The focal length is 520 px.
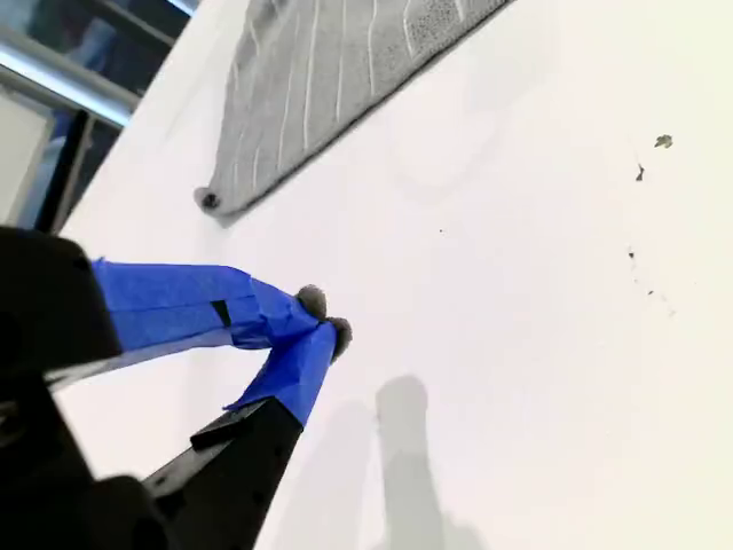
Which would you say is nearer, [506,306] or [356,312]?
[506,306]

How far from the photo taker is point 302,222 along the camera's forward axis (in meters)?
0.248

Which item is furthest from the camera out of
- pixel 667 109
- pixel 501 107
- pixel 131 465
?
pixel 131 465

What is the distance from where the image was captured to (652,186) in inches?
4.77

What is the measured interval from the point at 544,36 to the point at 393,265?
0.289ft

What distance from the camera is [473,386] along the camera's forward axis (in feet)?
0.463

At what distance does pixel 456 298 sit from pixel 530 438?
1.85 inches

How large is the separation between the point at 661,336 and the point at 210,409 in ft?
0.683

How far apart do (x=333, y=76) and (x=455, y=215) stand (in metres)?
0.137

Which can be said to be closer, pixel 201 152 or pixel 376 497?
pixel 376 497

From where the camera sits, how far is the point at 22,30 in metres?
2.101

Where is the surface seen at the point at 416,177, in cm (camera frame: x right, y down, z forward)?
(1.7, -3.6, 19.1)

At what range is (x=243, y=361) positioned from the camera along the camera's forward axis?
0.246 meters

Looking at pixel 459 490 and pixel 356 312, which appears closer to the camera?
pixel 459 490

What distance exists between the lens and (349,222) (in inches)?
8.51

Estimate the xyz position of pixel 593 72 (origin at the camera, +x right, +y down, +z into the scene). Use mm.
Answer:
(62, -56, 144)

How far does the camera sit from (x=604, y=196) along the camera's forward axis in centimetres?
13.0

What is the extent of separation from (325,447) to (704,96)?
0.149 meters

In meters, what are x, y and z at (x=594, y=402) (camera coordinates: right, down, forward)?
(0.050, 0.028, 0.115)

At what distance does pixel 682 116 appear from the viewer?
0.121 meters

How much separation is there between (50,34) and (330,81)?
2.475m

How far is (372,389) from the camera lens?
0.562 ft

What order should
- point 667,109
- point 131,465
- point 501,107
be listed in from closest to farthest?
1. point 667,109
2. point 501,107
3. point 131,465
